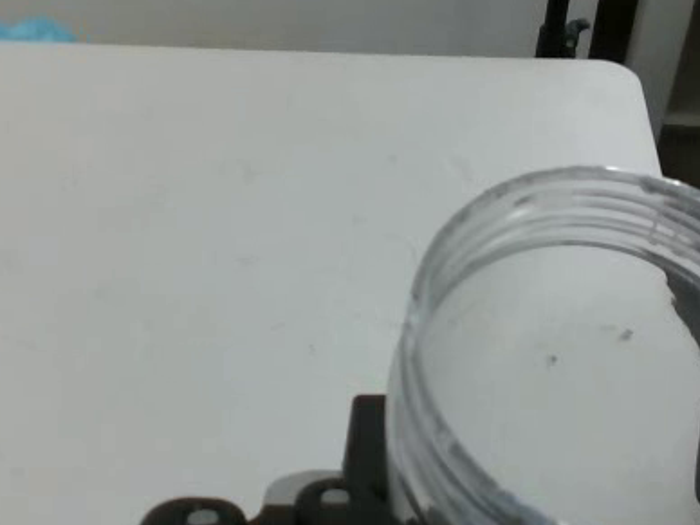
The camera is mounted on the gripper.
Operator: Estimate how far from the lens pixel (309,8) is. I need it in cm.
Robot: 120.5 centimeters
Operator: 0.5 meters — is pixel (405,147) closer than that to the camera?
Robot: No
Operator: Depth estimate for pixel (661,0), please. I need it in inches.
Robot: 47.3 inches
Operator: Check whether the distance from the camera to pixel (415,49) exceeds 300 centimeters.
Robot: No
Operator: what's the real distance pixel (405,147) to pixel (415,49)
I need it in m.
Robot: 0.524 meters
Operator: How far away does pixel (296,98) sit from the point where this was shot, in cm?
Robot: 77.9 centimeters
